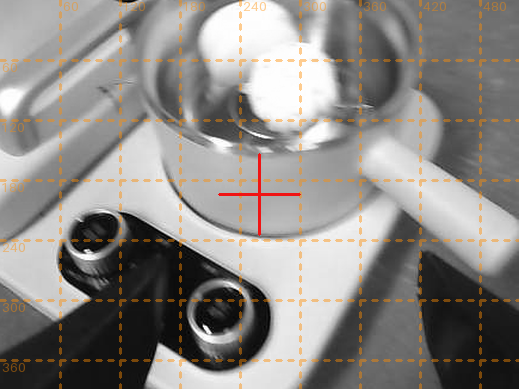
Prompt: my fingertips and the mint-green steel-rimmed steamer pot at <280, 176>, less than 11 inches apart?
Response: Yes

